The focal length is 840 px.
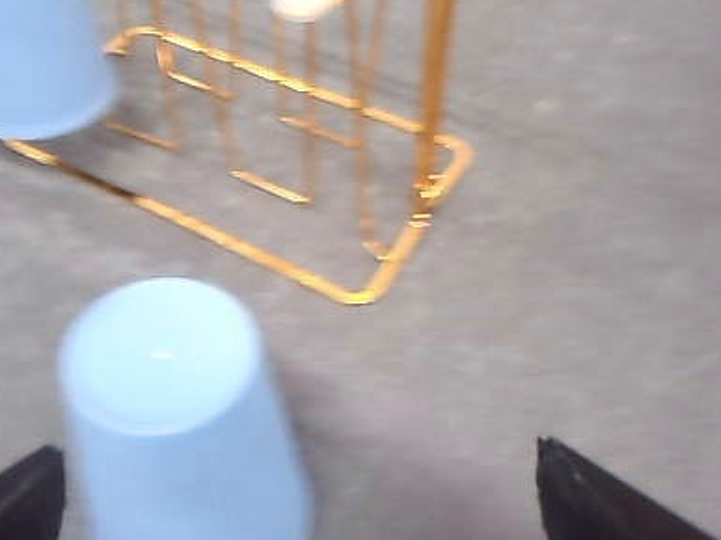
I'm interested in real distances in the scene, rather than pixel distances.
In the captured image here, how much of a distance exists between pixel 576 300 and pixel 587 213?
5.9 centimetres

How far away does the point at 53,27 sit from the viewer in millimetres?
370

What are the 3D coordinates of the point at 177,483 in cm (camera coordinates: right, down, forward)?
(-5.3, 6.2, 24.1)

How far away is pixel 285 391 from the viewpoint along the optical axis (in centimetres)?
36.1

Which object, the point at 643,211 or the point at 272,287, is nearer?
the point at 272,287

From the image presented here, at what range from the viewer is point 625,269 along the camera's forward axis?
414 mm

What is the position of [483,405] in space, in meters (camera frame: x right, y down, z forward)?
(0.052, 0.057, 0.361)

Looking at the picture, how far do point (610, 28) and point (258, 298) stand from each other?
11.87 inches

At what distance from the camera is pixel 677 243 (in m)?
0.426

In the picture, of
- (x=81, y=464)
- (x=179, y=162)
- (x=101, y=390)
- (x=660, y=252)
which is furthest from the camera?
(x=179, y=162)

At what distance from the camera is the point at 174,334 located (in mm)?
247

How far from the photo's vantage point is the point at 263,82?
0.497 metres

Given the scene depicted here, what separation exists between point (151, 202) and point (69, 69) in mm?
78

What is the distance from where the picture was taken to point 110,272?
0.399 m

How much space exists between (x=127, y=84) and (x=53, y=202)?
0.100 metres

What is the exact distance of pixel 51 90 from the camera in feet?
1.266

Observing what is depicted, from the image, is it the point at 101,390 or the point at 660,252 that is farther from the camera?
the point at 660,252

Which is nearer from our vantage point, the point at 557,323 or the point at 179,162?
the point at 557,323

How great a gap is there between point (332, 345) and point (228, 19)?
264mm

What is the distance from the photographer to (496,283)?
0.405 meters

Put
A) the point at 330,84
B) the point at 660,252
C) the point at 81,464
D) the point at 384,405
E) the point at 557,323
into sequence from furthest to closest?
the point at 330,84, the point at 660,252, the point at 557,323, the point at 384,405, the point at 81,464

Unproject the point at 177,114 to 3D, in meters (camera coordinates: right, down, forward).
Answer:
(-0.105, -0.089, 0.477)

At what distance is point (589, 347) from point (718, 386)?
0.054 m
